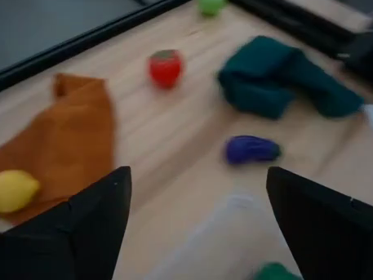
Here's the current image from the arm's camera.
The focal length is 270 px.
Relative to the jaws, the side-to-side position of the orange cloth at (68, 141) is 0.132 m left.
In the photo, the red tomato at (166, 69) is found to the left of the gripper.
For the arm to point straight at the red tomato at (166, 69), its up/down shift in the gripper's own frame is 0.015 m up.
